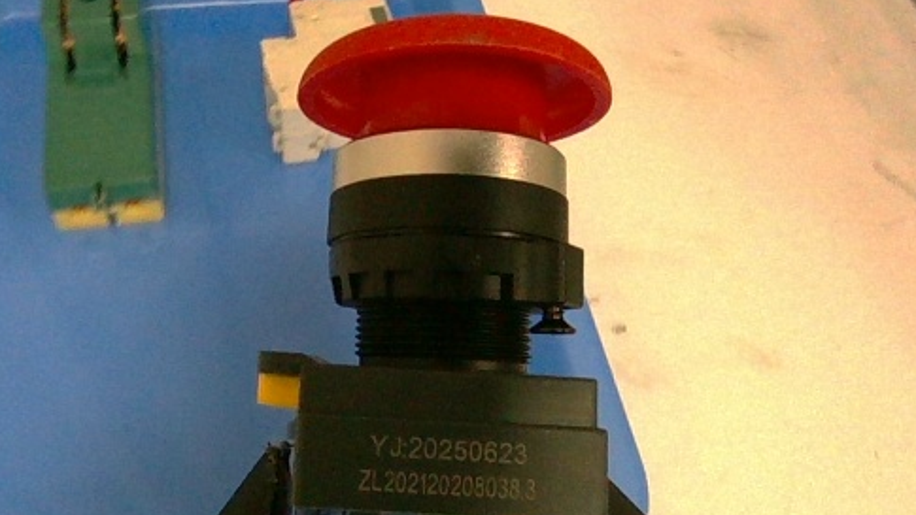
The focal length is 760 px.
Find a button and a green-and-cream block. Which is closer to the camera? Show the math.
Button: at (454, 302), depth ≈ 7.7 cm
Green-and-cream block: at (104, 93), depth ≈ 30.5 cm
Depths: 7.7 < 30.5
Answer: button
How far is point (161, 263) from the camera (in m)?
0.302
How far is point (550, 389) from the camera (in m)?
0.074
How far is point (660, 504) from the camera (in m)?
0.273
